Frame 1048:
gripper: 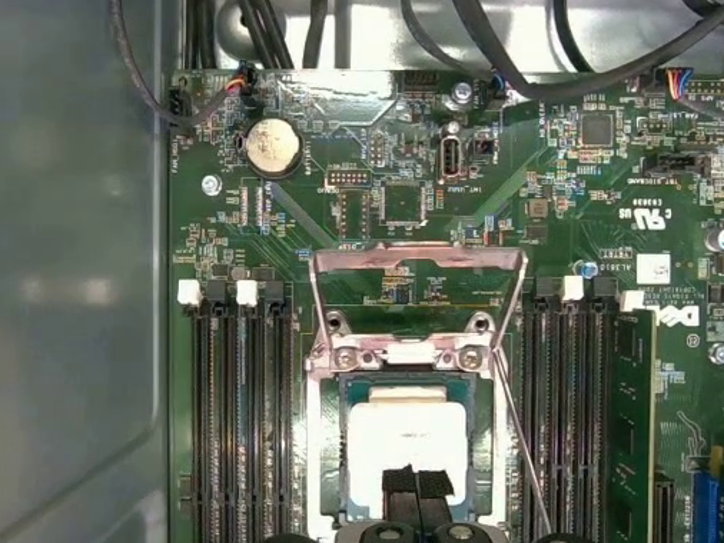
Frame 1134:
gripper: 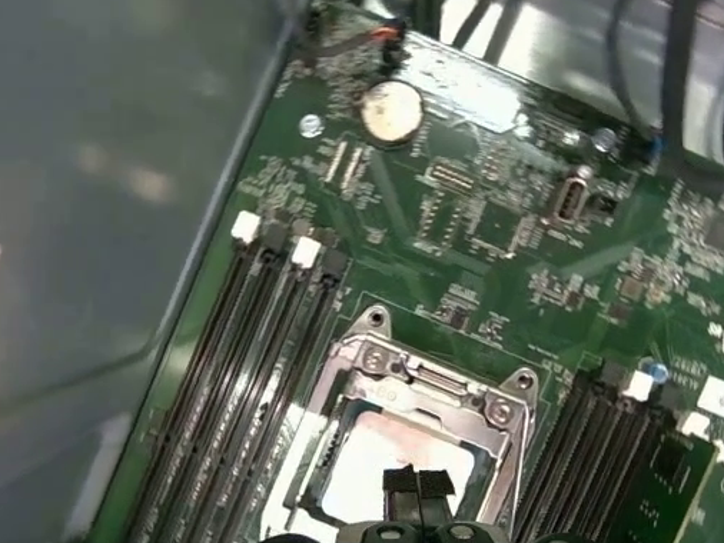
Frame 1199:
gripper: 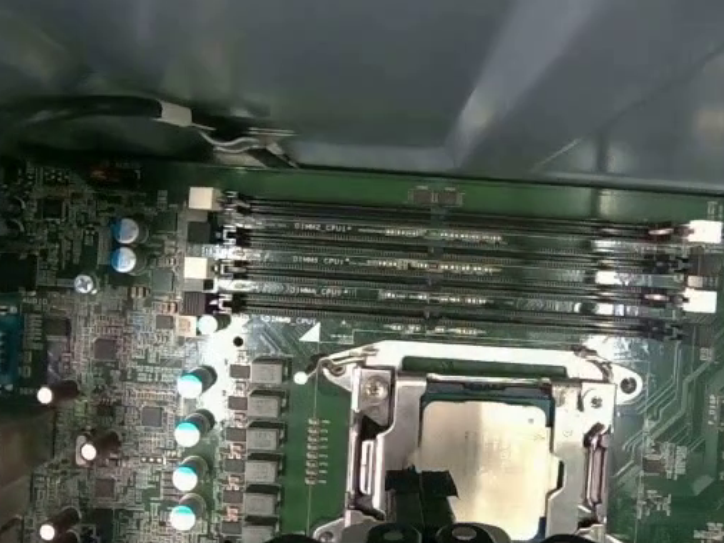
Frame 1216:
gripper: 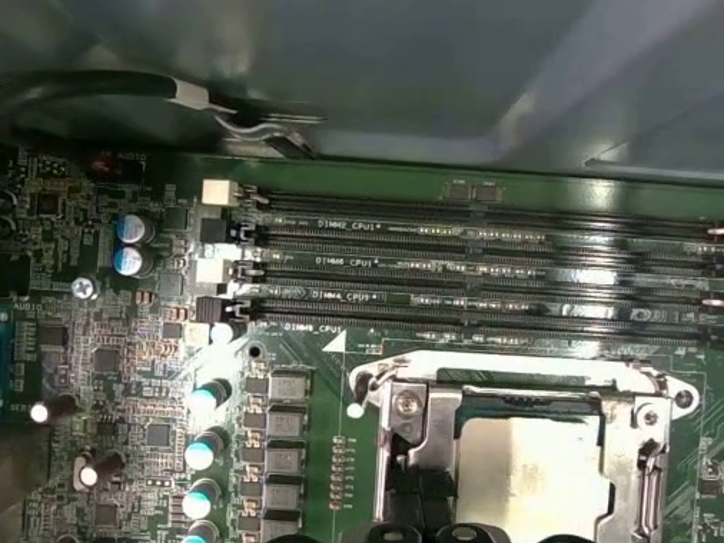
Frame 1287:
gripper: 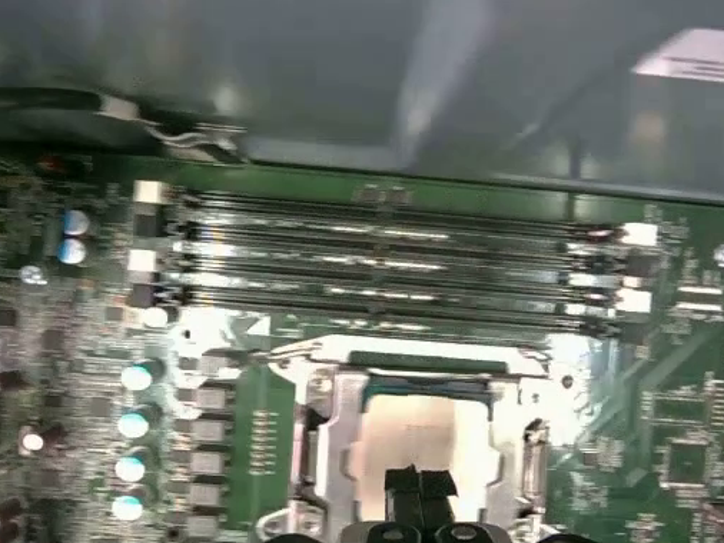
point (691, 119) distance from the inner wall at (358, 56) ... 6.5 cm
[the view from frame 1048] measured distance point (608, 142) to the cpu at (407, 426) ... 13.3 cm
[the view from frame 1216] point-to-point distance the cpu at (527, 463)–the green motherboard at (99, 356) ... 12.8 cm
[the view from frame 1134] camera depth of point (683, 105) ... 15.2 cm
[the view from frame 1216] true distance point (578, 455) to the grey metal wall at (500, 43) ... 12.0 cm
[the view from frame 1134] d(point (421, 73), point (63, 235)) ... 12.9 cm
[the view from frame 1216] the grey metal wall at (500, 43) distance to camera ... 8.8 cm
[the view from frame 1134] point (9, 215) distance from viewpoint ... 9.5 cm
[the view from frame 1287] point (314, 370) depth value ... 18.6 cm
